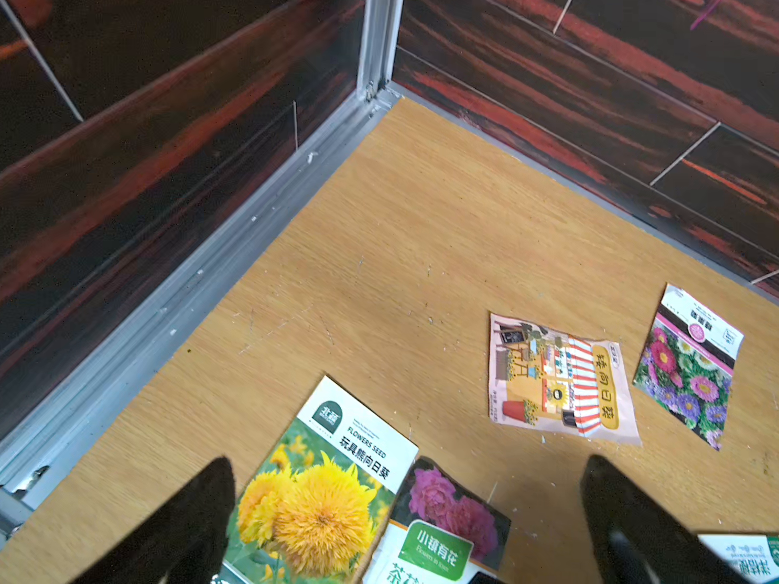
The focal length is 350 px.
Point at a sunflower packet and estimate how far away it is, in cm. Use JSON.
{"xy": [316, 499], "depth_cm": 30.8}
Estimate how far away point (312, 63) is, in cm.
45.8
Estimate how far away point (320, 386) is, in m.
0.351
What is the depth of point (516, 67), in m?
0.488
